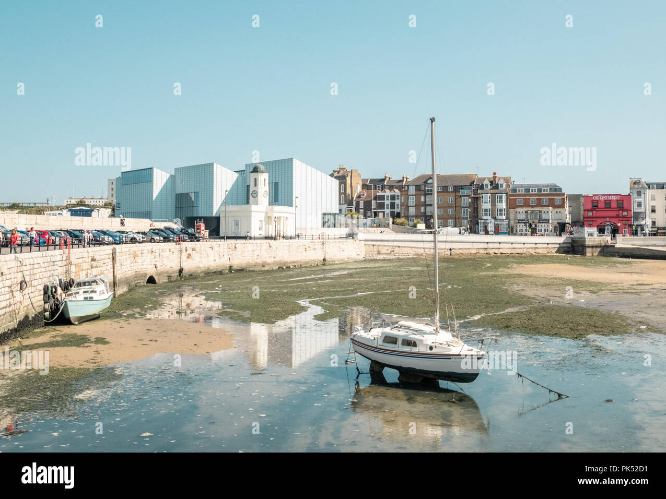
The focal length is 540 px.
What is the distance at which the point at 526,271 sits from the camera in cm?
5865

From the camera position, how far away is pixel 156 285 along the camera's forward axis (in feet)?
162

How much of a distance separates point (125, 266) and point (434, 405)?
113 feet

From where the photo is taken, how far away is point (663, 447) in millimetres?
13604

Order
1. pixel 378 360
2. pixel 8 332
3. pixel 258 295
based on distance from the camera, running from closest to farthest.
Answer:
pixel 378 360, pixel 8 332, pixel 258 295

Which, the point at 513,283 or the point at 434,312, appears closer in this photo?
the point at 434,312

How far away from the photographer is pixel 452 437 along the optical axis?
1457 centimetres

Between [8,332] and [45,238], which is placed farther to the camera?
[45,238]

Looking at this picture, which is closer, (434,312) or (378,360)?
(378,360)

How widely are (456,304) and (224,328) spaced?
16047 mm

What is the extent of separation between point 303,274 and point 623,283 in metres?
31.3

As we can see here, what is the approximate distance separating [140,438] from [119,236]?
44812 mm

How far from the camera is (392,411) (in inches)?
653

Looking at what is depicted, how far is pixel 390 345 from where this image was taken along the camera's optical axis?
65.2ft

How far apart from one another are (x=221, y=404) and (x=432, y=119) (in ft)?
52.6

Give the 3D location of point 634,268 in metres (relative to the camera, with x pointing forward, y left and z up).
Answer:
(61.54, -34.43, -2.18)

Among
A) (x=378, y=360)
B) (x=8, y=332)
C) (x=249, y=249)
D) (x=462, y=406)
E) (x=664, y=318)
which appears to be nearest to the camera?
(x=462, y=406)

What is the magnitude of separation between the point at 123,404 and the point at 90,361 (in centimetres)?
578

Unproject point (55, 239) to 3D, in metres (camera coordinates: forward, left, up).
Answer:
(44.11, 22.67, 0.83)

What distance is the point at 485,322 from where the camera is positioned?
98.0ft

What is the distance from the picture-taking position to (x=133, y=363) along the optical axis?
21.8m

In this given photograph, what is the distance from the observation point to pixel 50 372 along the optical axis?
778 inches

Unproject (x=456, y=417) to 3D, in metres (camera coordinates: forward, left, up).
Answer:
(16.03, -3.68, -5.01)
